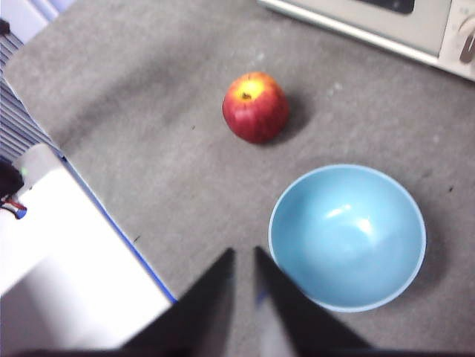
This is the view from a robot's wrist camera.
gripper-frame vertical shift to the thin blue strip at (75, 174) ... 97 millimetres down
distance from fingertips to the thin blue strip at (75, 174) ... 430 millimetres
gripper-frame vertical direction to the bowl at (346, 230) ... down
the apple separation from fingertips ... 252 millimetres
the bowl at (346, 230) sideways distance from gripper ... 98 millimetres to the right
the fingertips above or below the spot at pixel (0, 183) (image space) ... below
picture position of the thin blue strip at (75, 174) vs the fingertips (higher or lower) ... higher
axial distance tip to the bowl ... 176 millimetres
